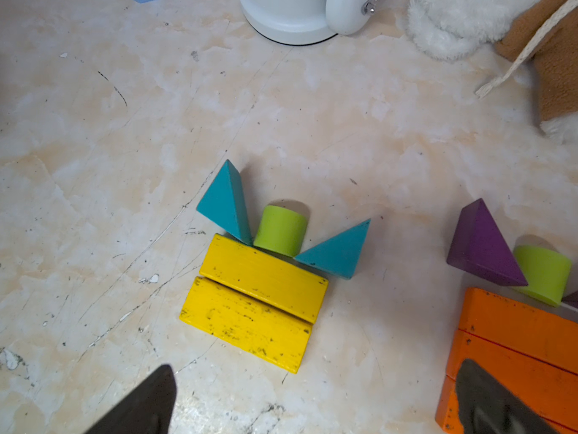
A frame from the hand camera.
The approach-axis offset between the TCP and the purple triangle at (480, 253) is 9.3 cm.
For the fingertips to be even with the yellow bar at (252, 326), the arm must advance 8.1 cm.
The lateral correction needed for the yellow bar at (252, 326) is to the left.
Compared with the jaws, the purple triangle at (480, 253) is off to the right.
